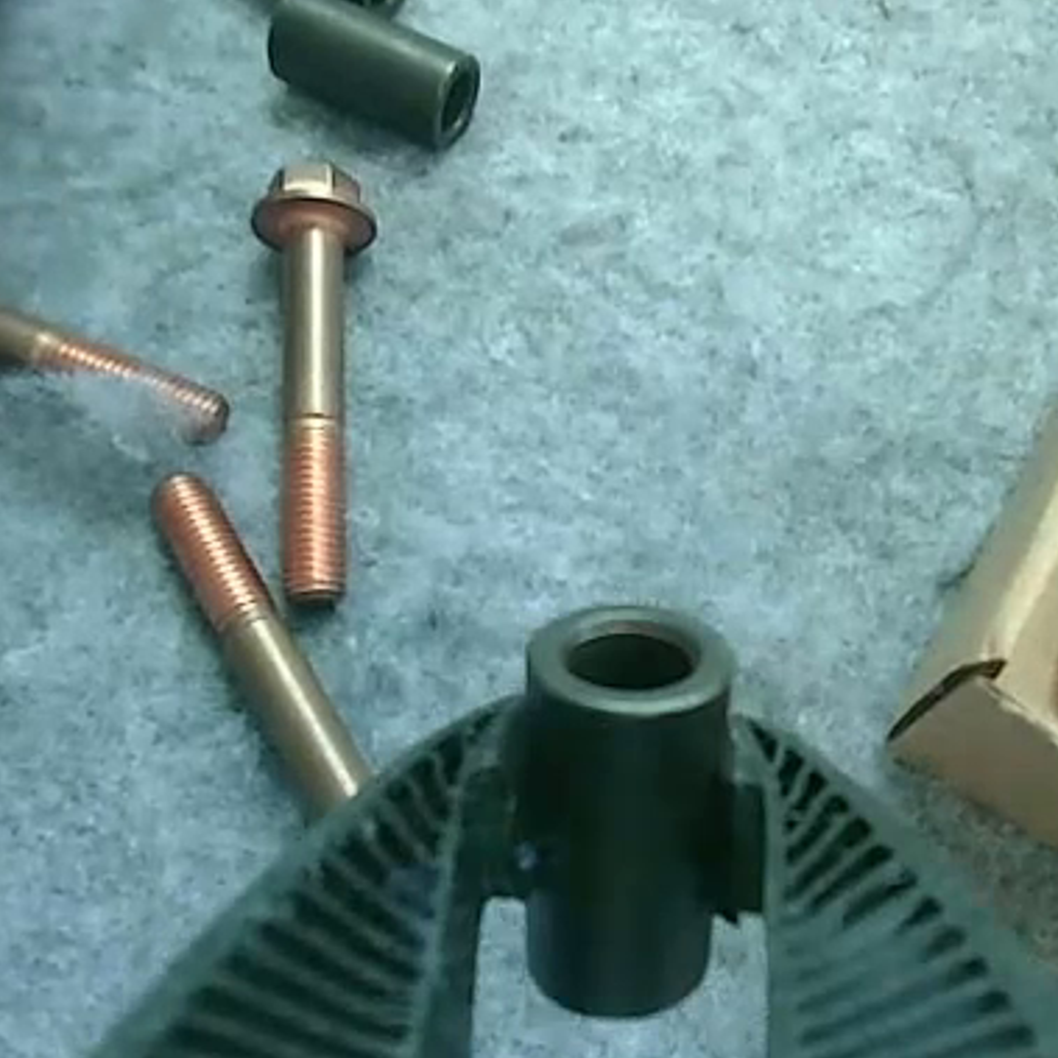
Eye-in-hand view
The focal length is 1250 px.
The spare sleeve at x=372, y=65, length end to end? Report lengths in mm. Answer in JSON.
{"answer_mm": 38}
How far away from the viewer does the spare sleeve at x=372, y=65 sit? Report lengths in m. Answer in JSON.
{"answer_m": 0.223}
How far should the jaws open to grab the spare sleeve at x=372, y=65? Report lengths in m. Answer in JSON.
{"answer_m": 0.018}
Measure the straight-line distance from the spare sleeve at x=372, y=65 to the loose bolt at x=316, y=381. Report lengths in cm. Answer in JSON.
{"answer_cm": 6.1}
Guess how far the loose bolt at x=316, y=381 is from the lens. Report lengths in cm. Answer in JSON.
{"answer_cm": 20.4}
